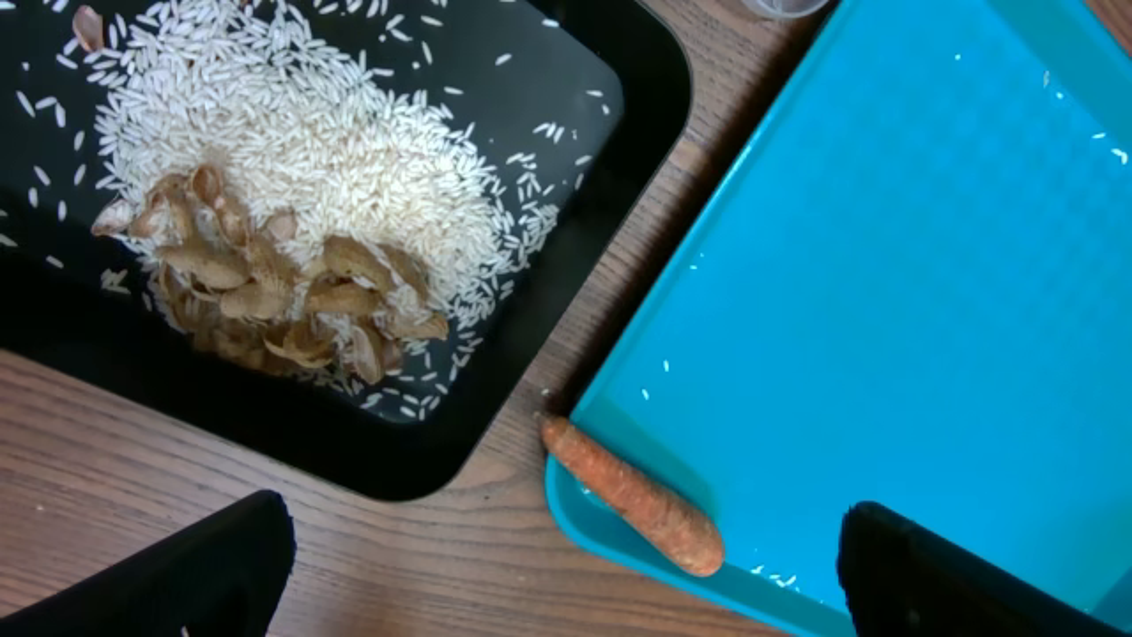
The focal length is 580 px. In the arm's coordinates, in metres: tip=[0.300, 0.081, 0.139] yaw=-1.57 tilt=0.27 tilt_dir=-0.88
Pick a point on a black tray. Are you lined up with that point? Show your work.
Black tray: pixel (80, 328)
Spot straight below the gripper: (490, 302)
Gap right in the image ≈ -0.141 m
Gap up in the image ≈ 0.000 m
Image right, in the arm's axes = (cos(yaw), sin(yaw)) = (cos(-1.57), sin(-1.57)) = (0.001, -1.000)
Image up, in the arm's axes = (-sin(yaw), cos(yaw)) = (1.000, 0.001)
Move = gap right * image right + gap up * image up = -0.141 * (0.001, -1.000) + 0.000 * (1.000, 0.001) = (0.000, 0.141) m
Target = tip + move = (0.300, 0.081) + (0.000, 0.141) = (0.300, 0.222) m
Distance to move = sqrt(0.000^2 + 0.141^2) = 0.141 m
Lined up (within 0.02 m)? 0.141 >= 0.02, so no
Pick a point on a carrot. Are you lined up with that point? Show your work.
Carrot: pixel (655, 510)
Spot straight below the gripper: (490, 302)
Gap right in the image ≈ 0.065 m
Gap up in the image ≈ -0.086 m
Image right, in the arm's axes = (cos(yaw), sin(yaw)) = (cos(-1.57), sin(-1.57)) = (0.001, -1.000)
Image up, in the arm's axes = (-sin(yaw), cos(yaw)) = (1.000, 0.001)
Move = gap right * image right + gap up * image up = 0.065 * (0.001, -1.000) + (-0.086) * (1.000, 0.001) = (-0.086, -0.065) m
Target = tip + move = (0.300, 0.081) + (-0.086, -0.065) = (0.214, 0.016) m
Distance to move = sqrt((-0.086)^2 + (-0.065)^2) = 0.108 m
Lined up (within 0.02 m)? 0.108 >= 0.02, so no
